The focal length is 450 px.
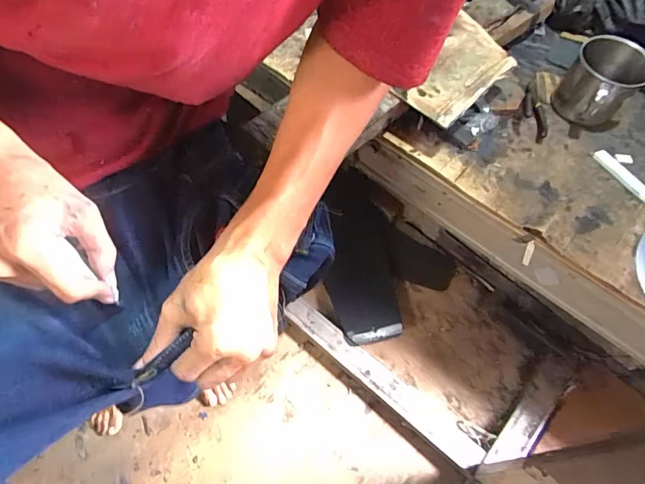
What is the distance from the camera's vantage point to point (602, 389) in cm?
122.5

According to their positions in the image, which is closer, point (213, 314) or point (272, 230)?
point (213, 314)

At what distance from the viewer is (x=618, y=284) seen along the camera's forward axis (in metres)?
0.465

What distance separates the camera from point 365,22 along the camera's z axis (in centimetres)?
33.3

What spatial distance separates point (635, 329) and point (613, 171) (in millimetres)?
180

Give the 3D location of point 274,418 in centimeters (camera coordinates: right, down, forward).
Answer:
(-13.0, 46.9, 116.3)

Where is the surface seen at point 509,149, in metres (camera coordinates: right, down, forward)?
(0.221, -0.109, 0.554)

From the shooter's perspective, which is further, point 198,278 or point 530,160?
point 530,160

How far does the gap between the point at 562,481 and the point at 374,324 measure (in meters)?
0.548

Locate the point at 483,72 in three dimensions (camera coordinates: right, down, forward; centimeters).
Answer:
(18.3, -19.5, 53.4)

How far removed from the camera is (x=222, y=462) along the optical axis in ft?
3.612

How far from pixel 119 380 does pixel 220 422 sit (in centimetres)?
89.2

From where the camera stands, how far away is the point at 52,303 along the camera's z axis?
35.6 centimetres

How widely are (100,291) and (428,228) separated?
3.854 feet

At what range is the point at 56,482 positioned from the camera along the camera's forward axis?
3.430 feet

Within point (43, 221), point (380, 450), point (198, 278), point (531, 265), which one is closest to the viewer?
point (43, 221)

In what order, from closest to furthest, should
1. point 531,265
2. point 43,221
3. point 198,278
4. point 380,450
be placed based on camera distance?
point 43,221
point 198,278
point 531,265
point 380,450

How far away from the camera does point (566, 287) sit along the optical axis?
54.8 centimetres

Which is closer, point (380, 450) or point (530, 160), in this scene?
point (530, 160)

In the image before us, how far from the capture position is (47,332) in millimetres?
345

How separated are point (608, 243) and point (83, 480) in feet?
3.973

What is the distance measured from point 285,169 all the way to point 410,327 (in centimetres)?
102.8

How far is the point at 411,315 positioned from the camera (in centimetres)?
131.8
